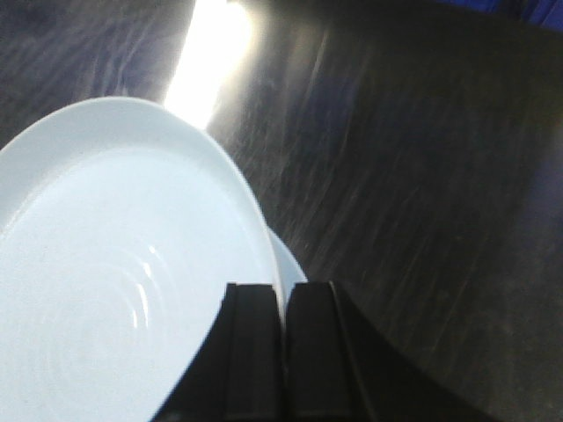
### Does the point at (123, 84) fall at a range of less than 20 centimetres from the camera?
no

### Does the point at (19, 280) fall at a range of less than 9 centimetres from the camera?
no

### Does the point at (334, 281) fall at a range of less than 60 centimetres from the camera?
yes

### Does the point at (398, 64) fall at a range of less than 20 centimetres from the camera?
no

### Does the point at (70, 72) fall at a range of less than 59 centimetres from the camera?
yes

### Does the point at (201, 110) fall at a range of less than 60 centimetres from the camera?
yes

